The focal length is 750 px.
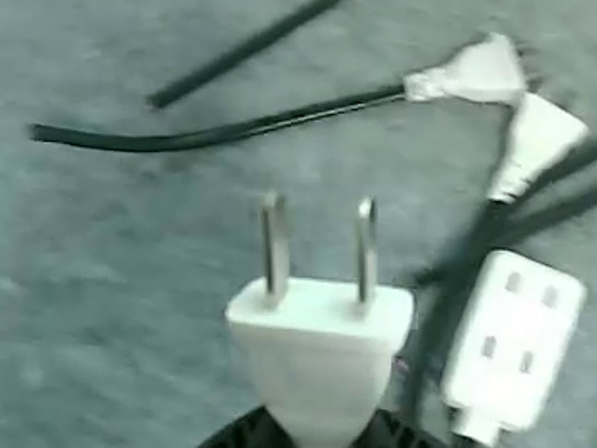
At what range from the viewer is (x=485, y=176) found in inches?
10.11

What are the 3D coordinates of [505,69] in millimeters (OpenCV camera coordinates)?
(73, -54, 263)

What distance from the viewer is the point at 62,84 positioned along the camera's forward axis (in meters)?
0.271

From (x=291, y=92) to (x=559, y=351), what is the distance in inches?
5.00

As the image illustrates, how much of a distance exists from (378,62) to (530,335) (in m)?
0.114

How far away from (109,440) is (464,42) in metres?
0.182

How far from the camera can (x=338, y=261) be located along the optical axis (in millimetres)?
246

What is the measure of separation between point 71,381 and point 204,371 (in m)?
0.039

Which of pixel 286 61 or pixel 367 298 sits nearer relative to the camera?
pixel 367 298

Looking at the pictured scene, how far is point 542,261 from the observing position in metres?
0.245

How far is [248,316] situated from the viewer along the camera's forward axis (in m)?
0.103

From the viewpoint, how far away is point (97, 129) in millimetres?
265

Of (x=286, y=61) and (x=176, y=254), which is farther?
(x=286, y=61)

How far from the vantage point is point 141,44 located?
276 millimetres

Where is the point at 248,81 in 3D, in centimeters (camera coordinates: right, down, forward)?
(-1.7, -5.0, 27.1)

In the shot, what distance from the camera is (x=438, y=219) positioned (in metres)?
0.251

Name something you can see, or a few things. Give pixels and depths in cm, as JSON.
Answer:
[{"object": "two-prong plug", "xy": [318, 333], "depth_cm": 10.0}, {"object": "outlet socket", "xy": [510, 341], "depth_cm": 21.8}]
